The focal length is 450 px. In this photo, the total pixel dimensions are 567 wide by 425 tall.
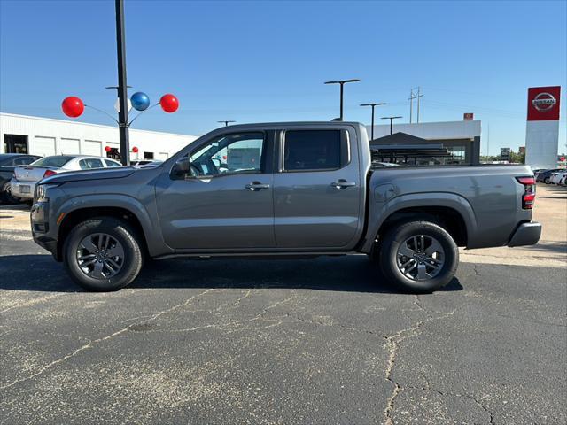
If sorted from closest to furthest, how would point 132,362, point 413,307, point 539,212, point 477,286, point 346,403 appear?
1. point 346,403
2. point 132,362
3. point 413,307
4. point 477,286
5. point 539,212

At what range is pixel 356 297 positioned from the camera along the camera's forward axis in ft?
16.0

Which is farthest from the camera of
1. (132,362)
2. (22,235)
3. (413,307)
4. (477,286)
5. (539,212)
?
(539,212)

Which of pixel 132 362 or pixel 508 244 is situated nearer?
pixel 132 362

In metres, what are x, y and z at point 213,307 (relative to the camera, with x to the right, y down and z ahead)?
(-0.70, 0.96, 4.53)

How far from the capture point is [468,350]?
11.6 ft

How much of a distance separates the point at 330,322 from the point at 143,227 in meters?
2.28

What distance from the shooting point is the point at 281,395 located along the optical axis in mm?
2857

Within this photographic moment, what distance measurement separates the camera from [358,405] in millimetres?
2740

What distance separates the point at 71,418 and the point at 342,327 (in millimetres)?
2256

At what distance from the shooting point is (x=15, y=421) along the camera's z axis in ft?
8.44

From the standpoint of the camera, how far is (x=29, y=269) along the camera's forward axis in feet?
20.2

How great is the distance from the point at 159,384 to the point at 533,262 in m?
5.99

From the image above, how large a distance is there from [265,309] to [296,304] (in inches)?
14.0

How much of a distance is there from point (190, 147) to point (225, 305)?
1.76 m

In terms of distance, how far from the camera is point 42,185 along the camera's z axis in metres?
5.10

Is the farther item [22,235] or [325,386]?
[22,235]

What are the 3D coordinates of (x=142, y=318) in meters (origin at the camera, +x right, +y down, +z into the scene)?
(-1.33, 1.00, 4.23)

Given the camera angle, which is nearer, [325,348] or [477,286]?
[325,348]

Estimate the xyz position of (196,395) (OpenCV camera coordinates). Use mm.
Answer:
(-555, 1164, 2861)

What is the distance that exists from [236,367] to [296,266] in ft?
10.2

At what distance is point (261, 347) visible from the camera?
3572mm

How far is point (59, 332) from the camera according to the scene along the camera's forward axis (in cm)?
388
